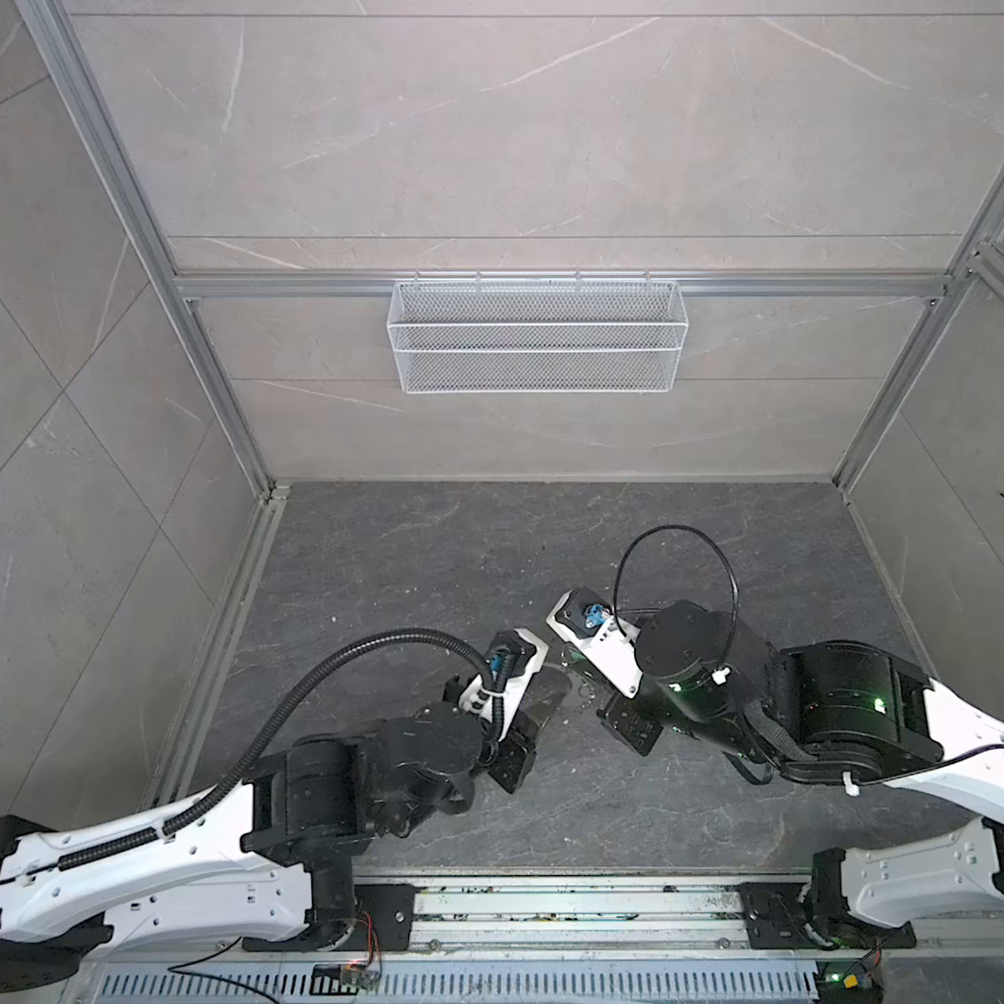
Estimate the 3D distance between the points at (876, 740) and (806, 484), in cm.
100.4
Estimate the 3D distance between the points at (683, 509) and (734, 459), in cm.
16.9
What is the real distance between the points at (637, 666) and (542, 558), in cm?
71.5
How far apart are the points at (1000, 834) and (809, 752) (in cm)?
27.1
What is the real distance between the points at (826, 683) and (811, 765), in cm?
5.1
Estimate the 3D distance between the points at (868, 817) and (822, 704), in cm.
59.7
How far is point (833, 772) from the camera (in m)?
0.372
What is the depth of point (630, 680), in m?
0.494
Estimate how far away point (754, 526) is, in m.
1.161
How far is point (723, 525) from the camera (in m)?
1.164
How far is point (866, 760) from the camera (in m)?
0.361
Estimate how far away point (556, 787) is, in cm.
85.6
